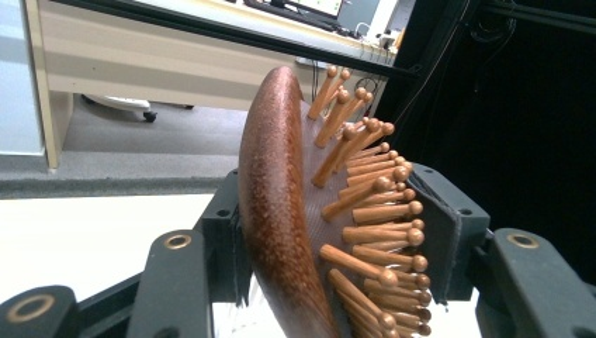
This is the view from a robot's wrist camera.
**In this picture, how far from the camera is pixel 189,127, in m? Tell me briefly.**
Roughly 1.809 metres.

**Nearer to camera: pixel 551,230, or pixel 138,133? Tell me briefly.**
The closer one is pixel 551,230.

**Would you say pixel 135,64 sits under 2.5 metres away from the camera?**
Yep.

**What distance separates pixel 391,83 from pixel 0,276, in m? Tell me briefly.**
It's about 1.353 metres.

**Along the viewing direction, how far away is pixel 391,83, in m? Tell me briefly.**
1.334 metres, roughly.

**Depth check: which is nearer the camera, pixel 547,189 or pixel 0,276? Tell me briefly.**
Pixel 0,276, by the look of it.

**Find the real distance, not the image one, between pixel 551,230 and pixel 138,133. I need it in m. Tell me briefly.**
The distance is about 1.858 metres.

